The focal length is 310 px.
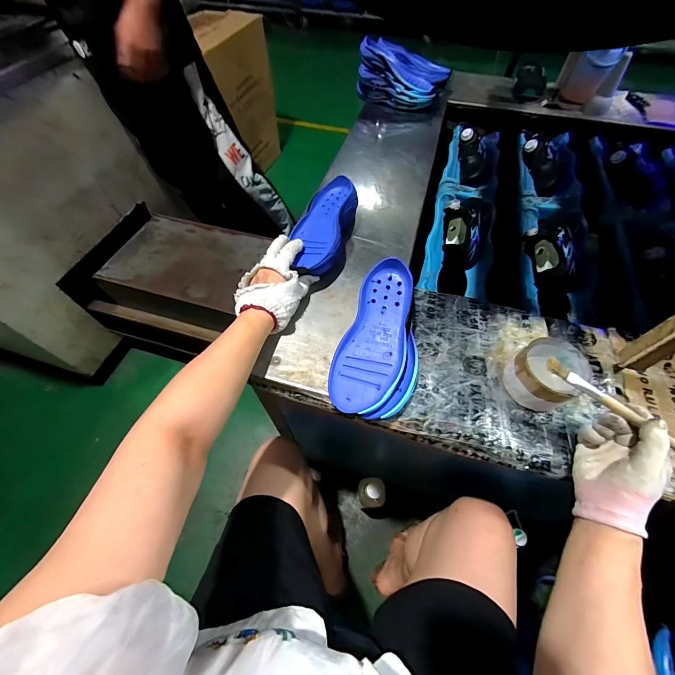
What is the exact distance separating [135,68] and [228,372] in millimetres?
723

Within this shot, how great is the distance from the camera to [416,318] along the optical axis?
0.468 m

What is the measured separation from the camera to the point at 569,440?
369 mm

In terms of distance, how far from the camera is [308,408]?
0.784 meters

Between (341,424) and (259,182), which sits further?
(259,182)

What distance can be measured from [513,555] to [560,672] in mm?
204

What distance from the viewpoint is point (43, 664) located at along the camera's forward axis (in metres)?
0.120

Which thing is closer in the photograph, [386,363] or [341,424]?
[386,363]

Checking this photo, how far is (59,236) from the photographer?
81.1 centimetres

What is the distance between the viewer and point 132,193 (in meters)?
0.946

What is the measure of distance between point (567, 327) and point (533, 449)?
202mm

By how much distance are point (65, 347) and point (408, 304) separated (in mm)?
1068

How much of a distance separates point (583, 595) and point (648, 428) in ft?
0.551

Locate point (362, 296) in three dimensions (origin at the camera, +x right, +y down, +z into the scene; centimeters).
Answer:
(3.5, -5.6, 42.0)

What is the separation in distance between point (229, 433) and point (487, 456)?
0.729m

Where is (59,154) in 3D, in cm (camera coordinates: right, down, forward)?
(-67.3, -44.2, 73.9)

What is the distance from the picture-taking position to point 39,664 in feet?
0.391

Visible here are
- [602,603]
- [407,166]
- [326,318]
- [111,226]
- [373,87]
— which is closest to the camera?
[602,603]

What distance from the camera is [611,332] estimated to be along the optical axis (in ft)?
1.446

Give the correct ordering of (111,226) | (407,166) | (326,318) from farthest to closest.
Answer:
1. (111,226)
2. (407,166)
3. (326,318)

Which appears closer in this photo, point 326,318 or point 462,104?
point 326,318

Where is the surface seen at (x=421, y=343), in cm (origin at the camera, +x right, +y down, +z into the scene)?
(12.2, 0.8, 44.5)

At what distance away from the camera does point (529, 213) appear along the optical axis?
646 mm
